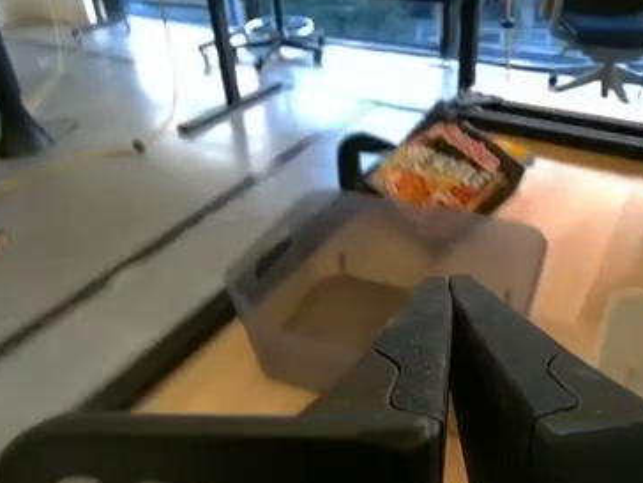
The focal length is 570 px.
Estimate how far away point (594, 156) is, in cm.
68.3
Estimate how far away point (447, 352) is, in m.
0.076
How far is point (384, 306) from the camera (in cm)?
46.9
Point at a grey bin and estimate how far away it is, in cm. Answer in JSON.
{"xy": [327, 276], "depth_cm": 50.1}
